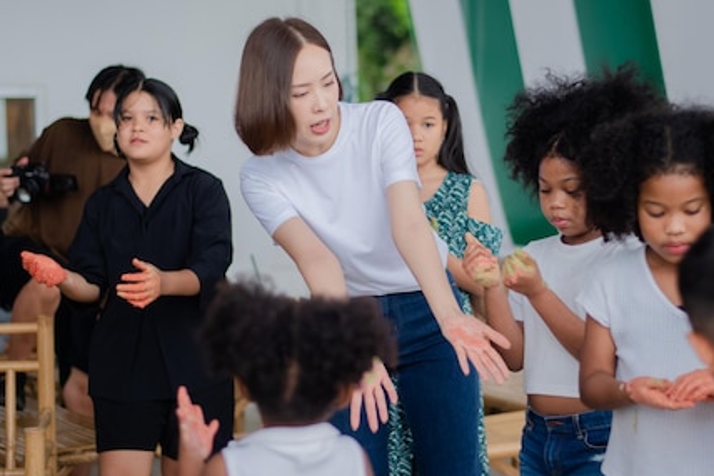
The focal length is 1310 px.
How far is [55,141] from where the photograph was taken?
4.20 metres

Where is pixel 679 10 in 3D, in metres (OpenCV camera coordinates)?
(0.98, -0.69, 3.95)

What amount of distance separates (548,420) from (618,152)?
1.91 feet

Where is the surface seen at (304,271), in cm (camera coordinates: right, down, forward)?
(-10, 6, 255)

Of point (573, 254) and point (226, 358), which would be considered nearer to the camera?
point (226, 358)

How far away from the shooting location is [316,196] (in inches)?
104

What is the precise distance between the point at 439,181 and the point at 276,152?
0.71 meters

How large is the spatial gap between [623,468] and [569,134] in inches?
27.9

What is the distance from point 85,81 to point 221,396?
2.89m

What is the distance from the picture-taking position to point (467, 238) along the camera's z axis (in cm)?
243

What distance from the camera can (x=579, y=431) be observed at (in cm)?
250

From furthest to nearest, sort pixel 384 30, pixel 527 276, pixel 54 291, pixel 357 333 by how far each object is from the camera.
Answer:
1. pixel 384 30
2. pixel 54 291
3. pixel 527 276
4. pixel 357 333

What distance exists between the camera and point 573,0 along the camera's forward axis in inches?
180

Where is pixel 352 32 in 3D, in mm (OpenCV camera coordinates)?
(-20, -981, 6241)

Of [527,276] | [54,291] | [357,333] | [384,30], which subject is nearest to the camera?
[357,333]

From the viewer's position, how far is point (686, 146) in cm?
216

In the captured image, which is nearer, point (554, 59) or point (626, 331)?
point (626, 331)

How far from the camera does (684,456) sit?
211 centimetres

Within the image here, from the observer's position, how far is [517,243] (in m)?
5.22

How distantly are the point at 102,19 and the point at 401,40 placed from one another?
14.7 meters

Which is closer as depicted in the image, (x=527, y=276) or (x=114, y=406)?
(x=527, y=276)

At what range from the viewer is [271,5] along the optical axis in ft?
19.9

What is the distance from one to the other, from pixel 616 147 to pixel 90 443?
1984 mm
